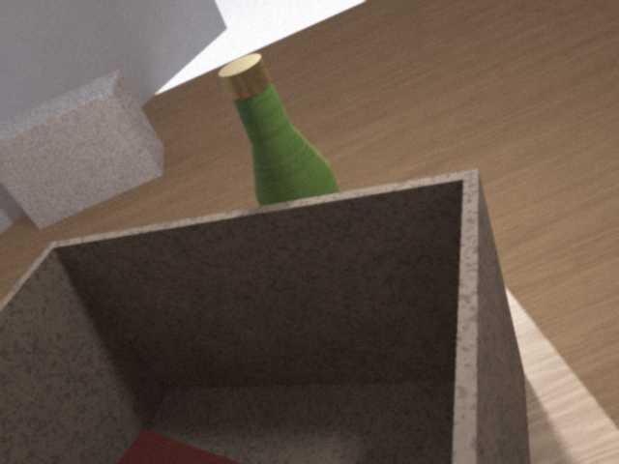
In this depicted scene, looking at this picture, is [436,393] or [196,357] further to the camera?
[196,357]

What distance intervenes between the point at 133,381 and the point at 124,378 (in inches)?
0.45

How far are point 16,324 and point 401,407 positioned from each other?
10.35 inches

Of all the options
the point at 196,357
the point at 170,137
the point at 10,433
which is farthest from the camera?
the point at 170,137

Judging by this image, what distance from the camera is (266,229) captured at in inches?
13.46

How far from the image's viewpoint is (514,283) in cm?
167.4

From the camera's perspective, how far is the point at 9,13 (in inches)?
138.37

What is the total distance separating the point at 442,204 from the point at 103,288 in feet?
0.850

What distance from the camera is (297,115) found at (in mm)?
3208

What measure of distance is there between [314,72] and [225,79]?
3.404 metres

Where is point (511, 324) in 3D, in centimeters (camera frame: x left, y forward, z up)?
(-12.2, 34.2, -5.6)

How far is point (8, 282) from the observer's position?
2.884 metres

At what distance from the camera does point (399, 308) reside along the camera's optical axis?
1.183 feet

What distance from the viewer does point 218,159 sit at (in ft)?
10.258

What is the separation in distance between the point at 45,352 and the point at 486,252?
29.5cm

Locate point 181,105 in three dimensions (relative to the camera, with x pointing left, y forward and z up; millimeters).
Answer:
(929, 4095, 915)

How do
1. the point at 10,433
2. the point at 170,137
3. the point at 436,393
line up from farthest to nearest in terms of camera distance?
the point at 170,137, the point at 436,393, the point at 10,433

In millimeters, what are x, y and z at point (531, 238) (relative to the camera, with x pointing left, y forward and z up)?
(-705, 1794, -20)

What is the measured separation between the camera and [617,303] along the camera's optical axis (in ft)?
4.906

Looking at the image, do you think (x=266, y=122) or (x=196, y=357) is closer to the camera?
(x=266, y=122)

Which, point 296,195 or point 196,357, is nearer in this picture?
point 296,195

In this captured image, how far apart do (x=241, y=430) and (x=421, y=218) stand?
22.8cm

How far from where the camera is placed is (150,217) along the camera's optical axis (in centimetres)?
288.2
